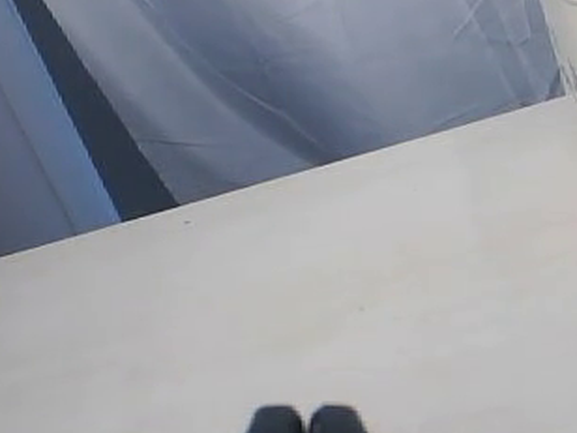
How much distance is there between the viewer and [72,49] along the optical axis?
3.316 ft

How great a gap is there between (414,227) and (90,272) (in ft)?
0.818

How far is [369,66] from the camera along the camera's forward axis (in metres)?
0.867

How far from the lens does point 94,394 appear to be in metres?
0.534

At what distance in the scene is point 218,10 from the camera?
881 mm

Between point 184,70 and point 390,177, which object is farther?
point 184,70

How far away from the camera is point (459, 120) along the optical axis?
87.9 centimetres

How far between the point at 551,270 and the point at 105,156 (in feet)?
2.300

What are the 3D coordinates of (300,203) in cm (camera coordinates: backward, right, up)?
(-66.5, 0.9, 0.9)

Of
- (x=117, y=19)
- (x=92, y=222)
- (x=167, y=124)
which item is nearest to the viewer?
(x=117, y=19)

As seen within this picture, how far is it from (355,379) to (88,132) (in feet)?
2.260

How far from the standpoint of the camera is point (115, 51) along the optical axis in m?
0.955

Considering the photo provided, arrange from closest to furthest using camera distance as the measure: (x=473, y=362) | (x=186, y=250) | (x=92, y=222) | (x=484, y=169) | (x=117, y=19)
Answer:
1. (x=473, y=362)
2. (x=484, y=169)
3. (x=186, y=250)
4. (x=117, y=19)
5. (x=92, y=222)

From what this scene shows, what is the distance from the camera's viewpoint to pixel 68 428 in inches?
20.16

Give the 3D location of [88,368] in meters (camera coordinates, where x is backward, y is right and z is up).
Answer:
(-0.561, -0.121, -0.092)

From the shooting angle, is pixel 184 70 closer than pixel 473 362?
No

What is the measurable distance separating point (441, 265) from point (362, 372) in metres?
0.095

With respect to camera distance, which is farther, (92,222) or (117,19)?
(92,222)

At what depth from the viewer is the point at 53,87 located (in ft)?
3.444

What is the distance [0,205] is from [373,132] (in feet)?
1.613

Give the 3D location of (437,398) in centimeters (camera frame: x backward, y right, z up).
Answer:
(-43.2, 7.0, -8.5)

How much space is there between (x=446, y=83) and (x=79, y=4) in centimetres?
37.6

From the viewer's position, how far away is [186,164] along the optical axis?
1.021 metres
